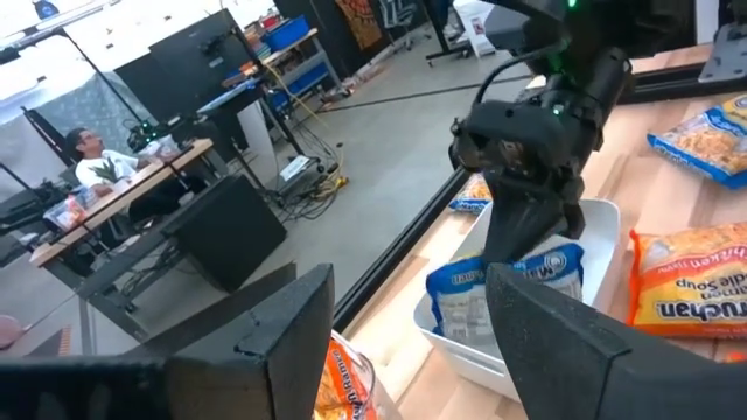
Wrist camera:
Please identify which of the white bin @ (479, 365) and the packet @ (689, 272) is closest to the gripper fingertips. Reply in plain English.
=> The white bin is the closer one.
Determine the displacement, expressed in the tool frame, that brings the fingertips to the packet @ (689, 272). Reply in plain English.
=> You'd move 25.7 cm right, 10.1 cm down and 18.8 cm forward.
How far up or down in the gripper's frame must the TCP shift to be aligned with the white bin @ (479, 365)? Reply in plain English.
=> It's 17.2 cm down.
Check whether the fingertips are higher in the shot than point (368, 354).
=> Yes.
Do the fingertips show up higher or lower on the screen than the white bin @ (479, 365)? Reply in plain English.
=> In the shot, the fingertips appear higher than the white bin @ (479, 365).
